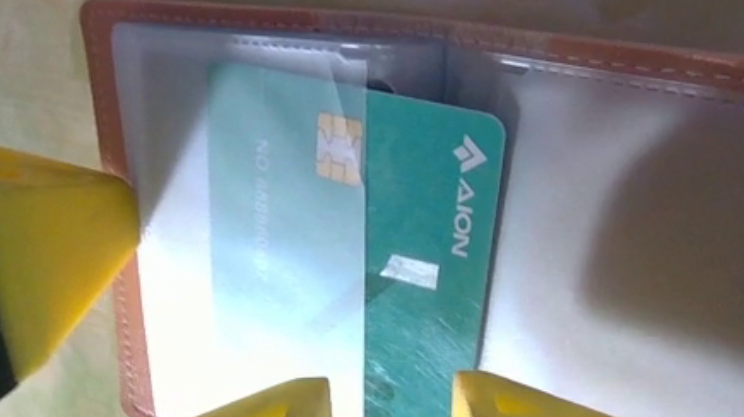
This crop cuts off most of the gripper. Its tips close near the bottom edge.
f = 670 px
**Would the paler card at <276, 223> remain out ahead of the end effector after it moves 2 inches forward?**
no

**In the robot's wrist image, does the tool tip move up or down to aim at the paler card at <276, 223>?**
up

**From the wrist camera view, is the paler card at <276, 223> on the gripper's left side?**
yes

